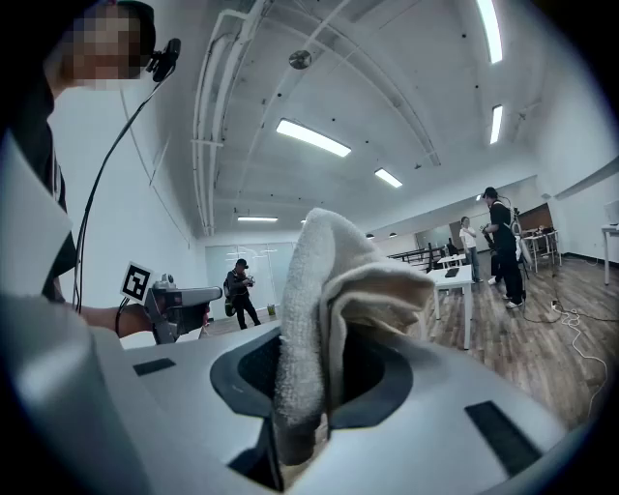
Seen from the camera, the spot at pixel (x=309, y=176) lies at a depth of 395.4 centimeters.
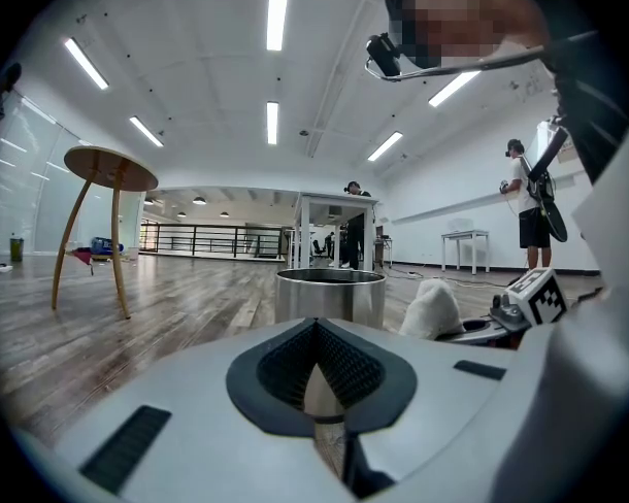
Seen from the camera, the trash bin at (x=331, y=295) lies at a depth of 23.6 centimeters.
